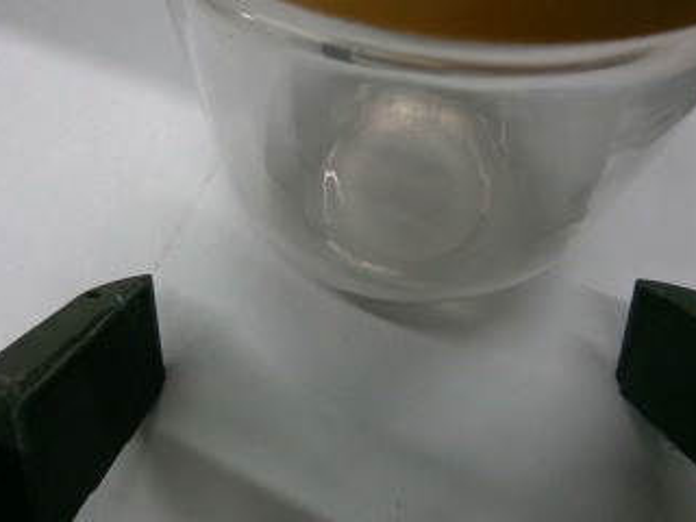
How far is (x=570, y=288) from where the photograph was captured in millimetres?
105

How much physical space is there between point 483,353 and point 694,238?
0.06 meters

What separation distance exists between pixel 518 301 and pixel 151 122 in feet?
0.34

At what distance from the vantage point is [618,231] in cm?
11.2

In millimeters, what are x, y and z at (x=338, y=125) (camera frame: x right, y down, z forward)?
(-2, -32, 111)

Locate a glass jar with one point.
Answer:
(407,164)

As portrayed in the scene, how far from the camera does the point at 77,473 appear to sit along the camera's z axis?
61 mm

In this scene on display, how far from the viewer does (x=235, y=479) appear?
8.6 centimetres

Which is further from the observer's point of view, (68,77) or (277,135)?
(68,77)

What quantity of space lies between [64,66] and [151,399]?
10.6 cm

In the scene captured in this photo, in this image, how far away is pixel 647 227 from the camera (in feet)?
0.37

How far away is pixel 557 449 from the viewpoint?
0.09 metres

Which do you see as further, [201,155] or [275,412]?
[201,155]

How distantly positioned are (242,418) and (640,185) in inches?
4.25

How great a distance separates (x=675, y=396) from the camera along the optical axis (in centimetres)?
7.5

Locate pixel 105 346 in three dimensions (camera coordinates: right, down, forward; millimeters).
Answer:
(-34, 12, 66)

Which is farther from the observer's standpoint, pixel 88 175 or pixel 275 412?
pixel 88 175

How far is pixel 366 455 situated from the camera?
0.290ft
